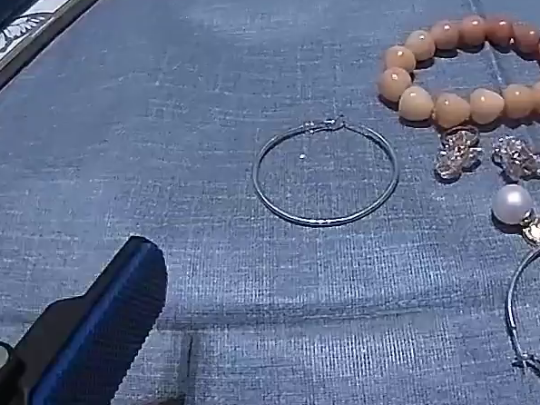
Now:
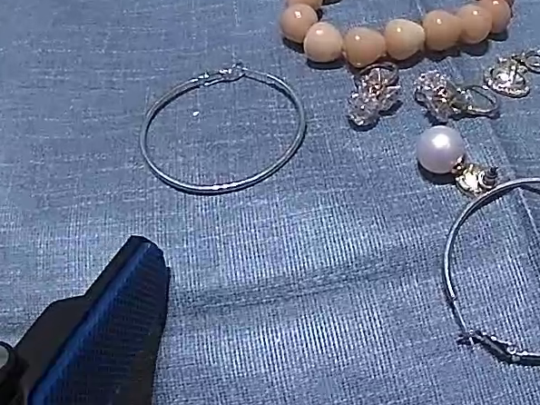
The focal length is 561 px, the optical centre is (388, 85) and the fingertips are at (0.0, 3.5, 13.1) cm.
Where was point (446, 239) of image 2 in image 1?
[511, 279]
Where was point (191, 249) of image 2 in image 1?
[295, 269]
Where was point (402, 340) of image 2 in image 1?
[467, 358]
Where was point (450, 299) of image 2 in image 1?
[510, 328]
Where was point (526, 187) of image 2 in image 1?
out of view
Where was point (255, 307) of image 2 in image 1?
[346, 321]
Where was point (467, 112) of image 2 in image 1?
[536, 174]
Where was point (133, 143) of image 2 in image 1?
[246, 177]
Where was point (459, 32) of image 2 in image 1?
[534, 104]
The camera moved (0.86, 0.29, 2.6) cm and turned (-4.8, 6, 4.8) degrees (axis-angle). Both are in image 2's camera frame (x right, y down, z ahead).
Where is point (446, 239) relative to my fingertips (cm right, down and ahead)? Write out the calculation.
In image 1: (511, 279)
Lens distortion: too large to triangulate
Estimated depth ≈ 12.8 cm
Right of the camera = (x - centre x) * depth / focal length = (446 - 388) * 12.8 / 561 = 1.3 cm
Down from the camera = (y - centre y) * depth / focal length = (239 - 85) * 12.8 / 561 = 3.5 cm
From the fingertips = (right, down, depth) - fingertips = (1.3, 3.5, 12.8) - (0.0, 3.5, 13.1) = (1.3, 0.0, -0.3) cm
Between the fingers? yes
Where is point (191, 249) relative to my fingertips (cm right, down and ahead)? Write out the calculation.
In image 1: (295, 269)
Lens distortion: too large to triangulate
Estimated depth ≈ 12.1 cm
Right of the camera ≈ -4.6 cm
Down from the camera ≈ 3.8 cm
From the fingertips = (right, down, depth) - fingertips = (-4.6, 3.8, 12.1) - (0.0, 3.5, 13.1) = (-4.6, 0.3, -1.0) cm
Between the fingers? maybe
